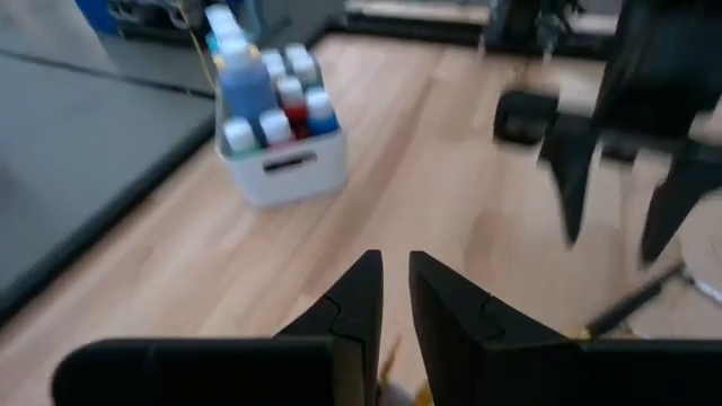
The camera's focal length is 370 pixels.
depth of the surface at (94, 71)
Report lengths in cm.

Its depth is about 270.1 cm.

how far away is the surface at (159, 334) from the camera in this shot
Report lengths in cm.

33.1 cm from the camera.

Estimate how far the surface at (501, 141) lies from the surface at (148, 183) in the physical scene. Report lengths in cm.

About 41.8 cm, straight-line.

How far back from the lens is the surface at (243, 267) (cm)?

About 37.3 cm from the camera.

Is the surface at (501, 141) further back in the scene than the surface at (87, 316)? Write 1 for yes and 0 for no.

0

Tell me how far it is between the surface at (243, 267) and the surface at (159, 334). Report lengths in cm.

9.3 cm

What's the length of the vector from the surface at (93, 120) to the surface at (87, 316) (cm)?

Roughly 244.0 cm in a straight line.

